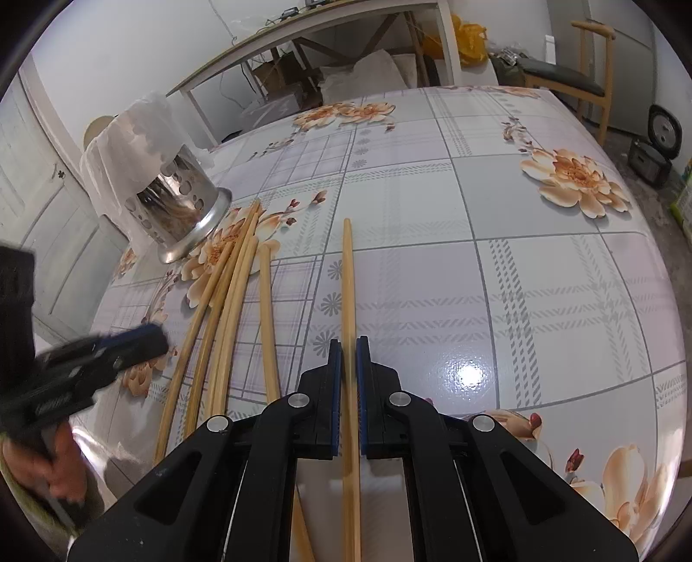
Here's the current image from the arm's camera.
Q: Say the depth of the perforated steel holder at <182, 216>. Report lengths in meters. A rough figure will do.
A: 0.22
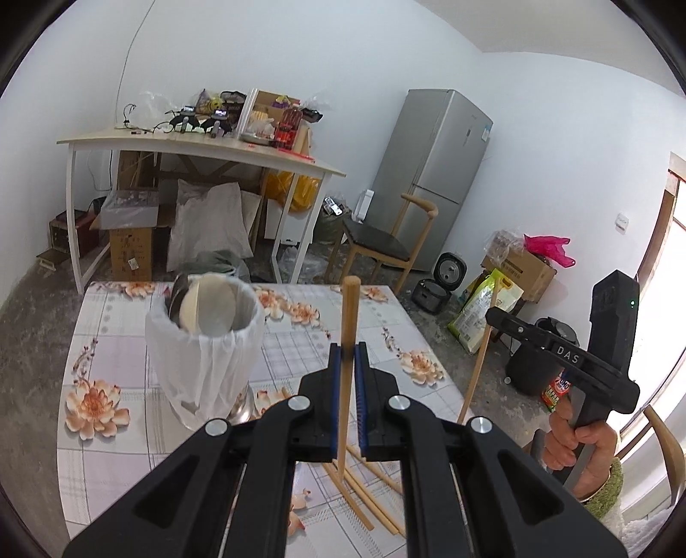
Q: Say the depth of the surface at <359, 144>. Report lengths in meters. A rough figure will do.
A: 2.07
